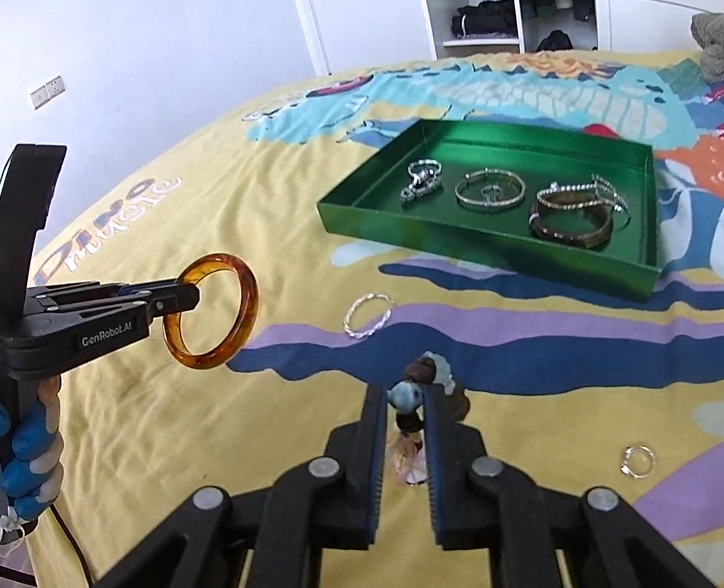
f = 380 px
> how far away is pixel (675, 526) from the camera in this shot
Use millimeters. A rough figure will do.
109 mm.
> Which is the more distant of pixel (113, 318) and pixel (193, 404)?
Pixel (193, 404).
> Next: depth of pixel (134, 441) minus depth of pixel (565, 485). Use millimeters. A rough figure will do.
101 mm.
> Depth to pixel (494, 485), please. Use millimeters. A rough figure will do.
66 mm.
